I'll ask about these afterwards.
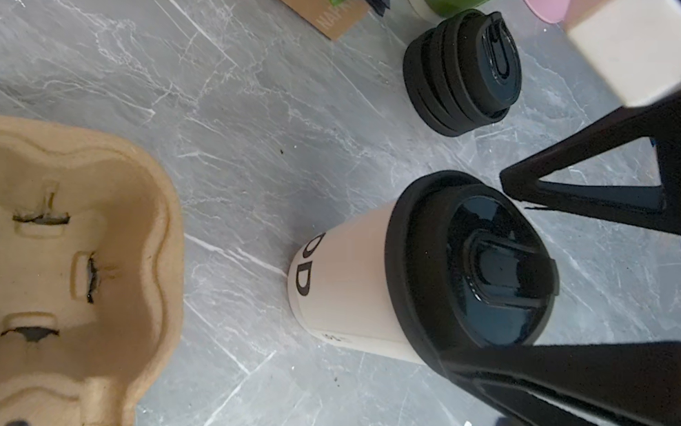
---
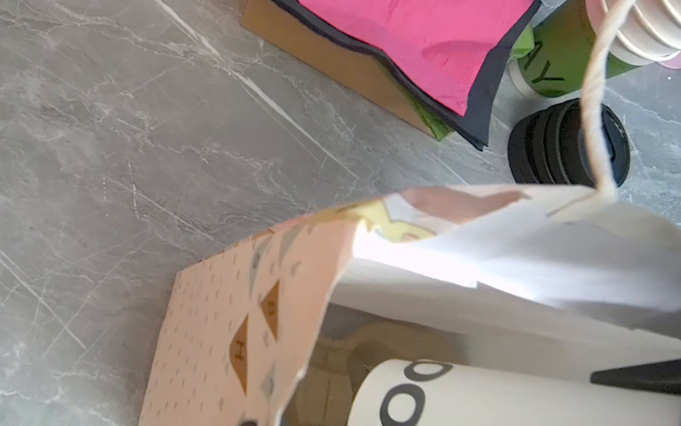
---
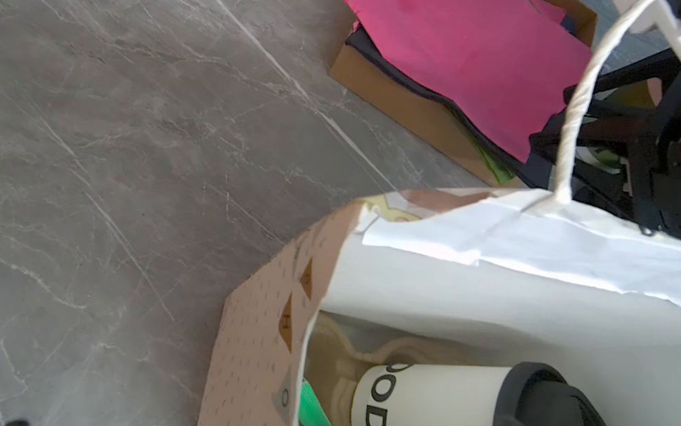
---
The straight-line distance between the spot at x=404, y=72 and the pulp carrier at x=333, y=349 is 22.4cm.
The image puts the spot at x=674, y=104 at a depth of 29.1cm.
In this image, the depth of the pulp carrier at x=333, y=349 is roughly 35.4cm.
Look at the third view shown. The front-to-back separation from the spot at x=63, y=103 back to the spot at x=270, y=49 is 8.7cm.
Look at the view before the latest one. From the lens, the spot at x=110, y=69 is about 32.1cm away.
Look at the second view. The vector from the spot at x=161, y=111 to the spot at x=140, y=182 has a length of 5.5cm.
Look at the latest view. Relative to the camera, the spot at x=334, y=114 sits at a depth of 44.6cm.
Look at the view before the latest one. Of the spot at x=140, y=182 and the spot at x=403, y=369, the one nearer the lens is the spot at x=403, y=369.
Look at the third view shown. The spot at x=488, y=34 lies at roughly 47.8cm from the camera.
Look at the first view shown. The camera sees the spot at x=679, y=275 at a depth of 64.3cm.
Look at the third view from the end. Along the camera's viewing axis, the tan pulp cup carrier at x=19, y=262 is 18.1cm out.
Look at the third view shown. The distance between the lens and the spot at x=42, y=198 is 33.1cm.
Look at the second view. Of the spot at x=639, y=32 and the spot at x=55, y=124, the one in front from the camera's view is the spot at x=55, y=124.
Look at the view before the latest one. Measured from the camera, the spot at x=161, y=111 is 33.4cm away.
